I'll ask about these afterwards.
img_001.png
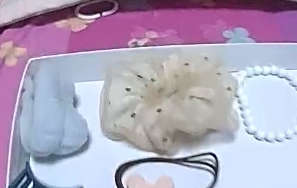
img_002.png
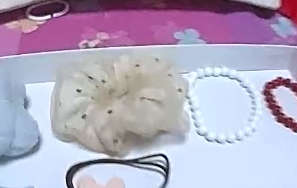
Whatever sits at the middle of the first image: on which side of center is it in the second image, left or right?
left
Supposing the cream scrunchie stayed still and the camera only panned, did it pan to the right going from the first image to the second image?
yes
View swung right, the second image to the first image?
no
